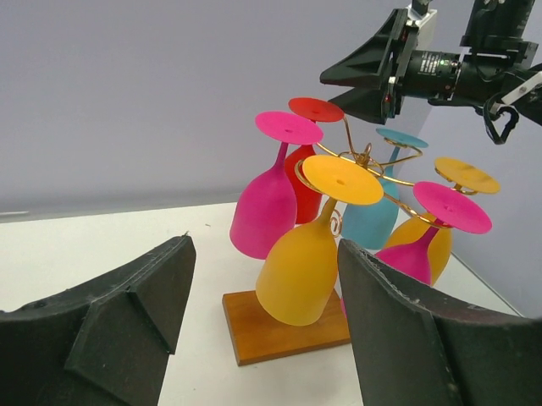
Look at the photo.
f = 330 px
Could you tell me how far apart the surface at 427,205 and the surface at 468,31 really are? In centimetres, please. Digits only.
21.6
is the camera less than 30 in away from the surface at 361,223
yes
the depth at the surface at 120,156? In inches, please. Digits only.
26.1
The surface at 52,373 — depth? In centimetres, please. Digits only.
6.0
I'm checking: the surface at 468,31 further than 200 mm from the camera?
yes
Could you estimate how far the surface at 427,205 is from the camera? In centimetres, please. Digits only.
29.3
